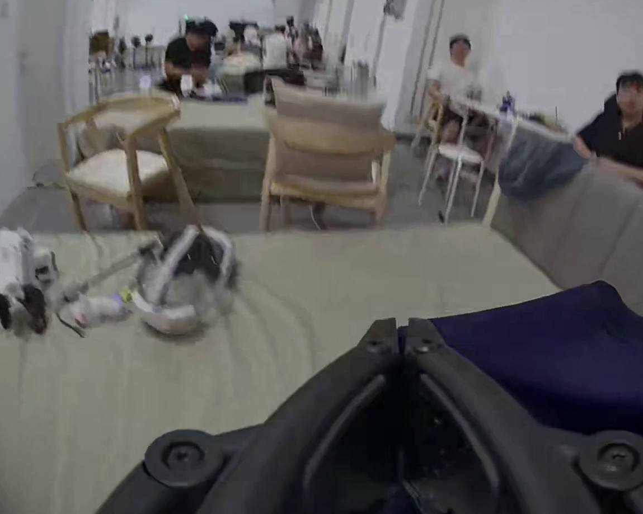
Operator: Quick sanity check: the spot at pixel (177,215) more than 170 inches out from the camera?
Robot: nope
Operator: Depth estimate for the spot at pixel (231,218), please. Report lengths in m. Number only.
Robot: 1.89
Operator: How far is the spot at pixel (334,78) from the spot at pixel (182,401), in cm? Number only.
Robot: 513
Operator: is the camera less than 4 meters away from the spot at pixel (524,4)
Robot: yep
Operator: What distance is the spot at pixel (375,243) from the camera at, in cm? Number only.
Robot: 94
